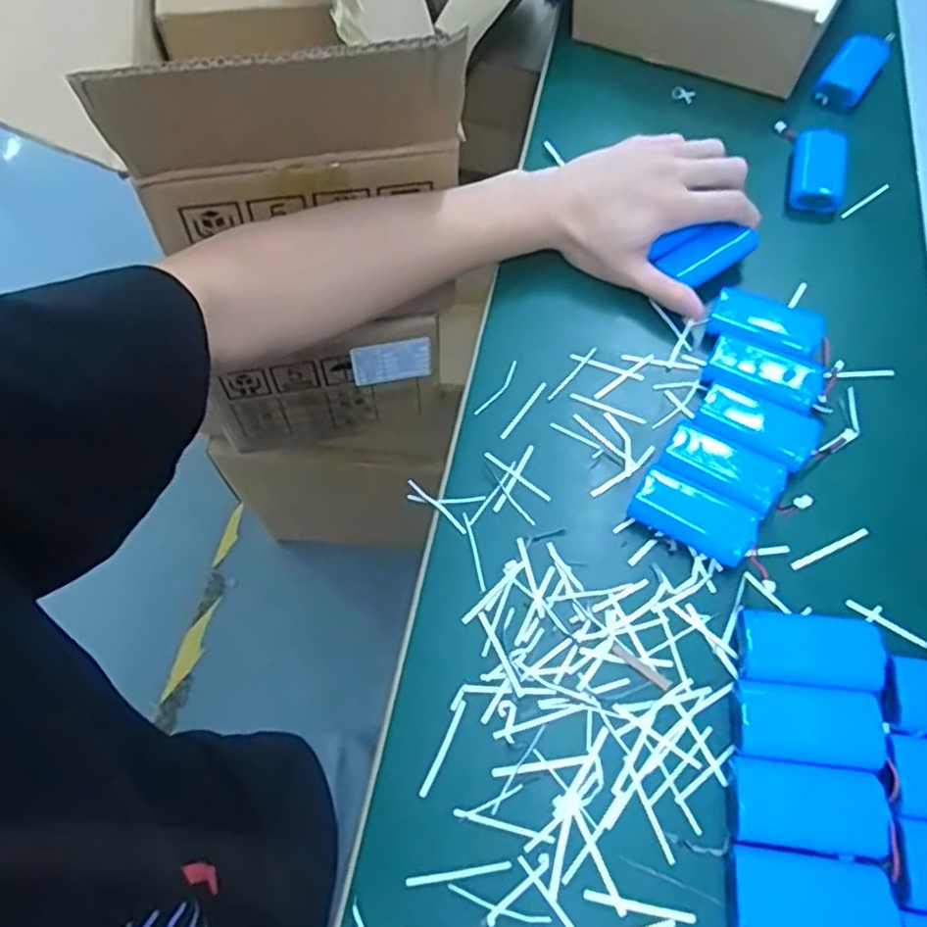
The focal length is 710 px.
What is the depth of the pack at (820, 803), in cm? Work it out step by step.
Edges: (733, 800), (891, 820)
Real span ≈ 7.6 cm
Span in pixels = sqrt((891 - 733)^2 + (820 - 800)^2) = 159 px
Depth = focal length * real span / span in pixels = 710 * 7.6 / 159 = 33.9 cm
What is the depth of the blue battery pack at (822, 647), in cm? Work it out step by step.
Edges: (739, 643), (887, 660)
Real span ≈ 7.8 cm
Span in pixels = sqrt((887 - 739)^2 + (660 - 643)^2) = 149 px
Depth = focal length * real span / span in pixels = 710 * 7.8 / 149 = 37.2 cm
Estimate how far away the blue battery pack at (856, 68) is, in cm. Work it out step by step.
Edges: (875, 36), (827, 107)
Real span ≈ 7.1 cm
Span in pixels = sqrt((875 - 827)^2 + (107 - 36)^2) = 86 px
Depth = focal length * real span / span in pixels = 710 * 7.1 / 86 = 58.6 cm
